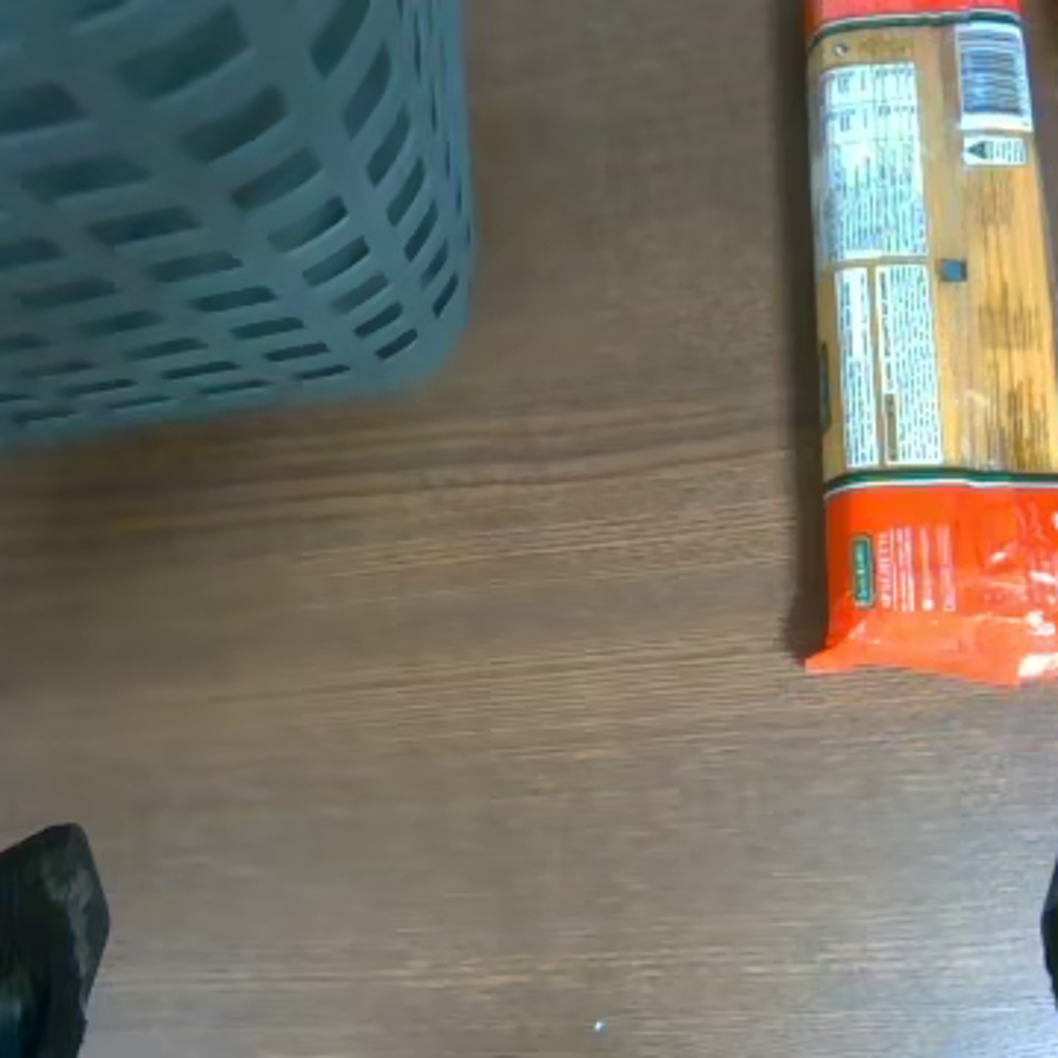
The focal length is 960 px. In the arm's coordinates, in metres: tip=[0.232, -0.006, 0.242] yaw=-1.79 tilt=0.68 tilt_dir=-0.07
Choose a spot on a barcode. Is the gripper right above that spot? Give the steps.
Barcode: at (991, 57)
Where the gripper would land: (664, 799)
Gap right in the picture ≈ 0.130 m
Gap up in the picture ≈ 0.272 m
Picture right, in the arm's axes = (cos(yaw), sin(yaw)) = (cos(-1.79), sin(-1.79)) = (-0.217, -0.976)
Picture up, in the arm's axes = (-sin(yaw), cos(yaw)) = (0.976, -0.217)
Move = gap right × picture right + gap up × picture up = 0.130 × (-0.217, -0.976) + 0.272 × (0.976, -0.217) = (0.237, -0.186) m
Goal = tip + move = (0.232, -0.006) + (0.237, -0.186) = (0.469, -0.192) m
Length of the move = √(0.237² + (-0.186)²) = 0.301 m
Lined up (within 0.02 m)? 0.301 ≥ 0.02, so no
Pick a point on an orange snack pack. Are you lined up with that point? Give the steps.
Orange snack pack: at (953, 459)
Where the gripper would land: (664, 799)
Gap right in the picture ≈ 0.101 m
Gap up in the picture ≈ 0.112 m
Picture right, in the arm's axes = (cos(yaw), sin(yaw)) = (cos(-1.79), sin(-1.79)) = (-0.217, -0.976)
Picture up, in the arm's axes = (-sin(yaw), cos(yaw)) = (0.976, -0.217)
Move = gap right × picture right + gap up × picture up = 0.101 × (-0.217, -0.976) + 0.112 × (0.976, -0.217) = (0.087, -0.123) m
Goal = tip + move = (0.232, -0.006) + (0.087, -0.123) = (0.319, -0.129) m
Length of the move = √(0.087² + (-0.123)²) = 0.151 m
Lined up (within 0.02 m)? 0.151 ≥ 0.02, so no
